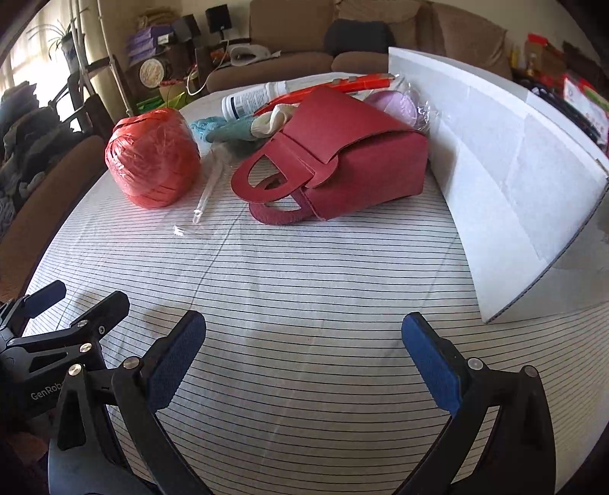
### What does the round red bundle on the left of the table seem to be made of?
Thin plastic

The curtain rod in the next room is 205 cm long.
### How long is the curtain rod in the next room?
205 cm

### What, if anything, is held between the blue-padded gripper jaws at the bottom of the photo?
The gripper isn't holding anything.

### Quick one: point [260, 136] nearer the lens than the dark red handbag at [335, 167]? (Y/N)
N

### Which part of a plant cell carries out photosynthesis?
The chloroplast

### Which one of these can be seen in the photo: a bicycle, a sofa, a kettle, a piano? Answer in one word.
Sofa

